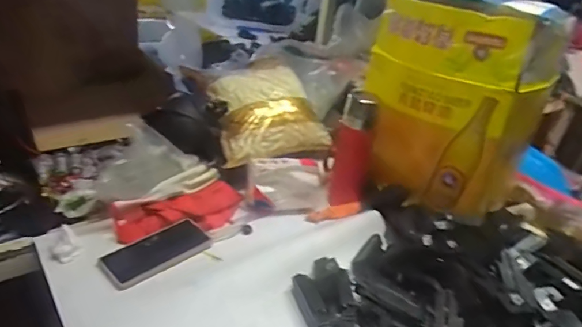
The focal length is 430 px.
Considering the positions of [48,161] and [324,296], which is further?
[48,161]

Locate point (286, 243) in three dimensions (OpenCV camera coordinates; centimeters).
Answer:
(-0.8, 13.6, 73.5)

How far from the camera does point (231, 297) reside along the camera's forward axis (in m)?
0.622

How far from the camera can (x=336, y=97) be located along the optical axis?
997 mm

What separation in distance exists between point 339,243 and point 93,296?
1.265 feet

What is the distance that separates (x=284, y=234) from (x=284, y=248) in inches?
1.80

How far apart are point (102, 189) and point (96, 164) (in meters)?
0.085

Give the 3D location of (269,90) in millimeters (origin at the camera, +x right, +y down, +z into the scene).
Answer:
(-42, -142, 844)

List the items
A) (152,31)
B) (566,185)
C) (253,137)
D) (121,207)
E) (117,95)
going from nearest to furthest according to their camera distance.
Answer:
(121,207) → (253,137) → (117,95) → (566,185) → (152,31)

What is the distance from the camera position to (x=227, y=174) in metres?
0.824

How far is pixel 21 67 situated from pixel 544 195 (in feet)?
3.989

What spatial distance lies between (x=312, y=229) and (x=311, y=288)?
0.488 ft

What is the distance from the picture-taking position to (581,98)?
167.4 centimetres

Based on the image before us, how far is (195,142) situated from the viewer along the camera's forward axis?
82.8 cm

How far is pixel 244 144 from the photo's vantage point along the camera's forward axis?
821 millimetres

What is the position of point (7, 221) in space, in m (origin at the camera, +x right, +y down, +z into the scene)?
(-0.456, 0.094, 0.697)

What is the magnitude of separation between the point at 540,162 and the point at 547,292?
0.832 meters

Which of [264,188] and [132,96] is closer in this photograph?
[264,188]

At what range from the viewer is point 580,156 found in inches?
85.61

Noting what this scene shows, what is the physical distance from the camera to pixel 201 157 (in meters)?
0.843

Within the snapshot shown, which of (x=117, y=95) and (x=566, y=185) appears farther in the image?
(x=566, y=185)

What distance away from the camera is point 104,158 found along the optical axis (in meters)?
0.799

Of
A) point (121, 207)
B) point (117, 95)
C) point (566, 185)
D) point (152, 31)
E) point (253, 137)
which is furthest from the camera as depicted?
point (152, 31)
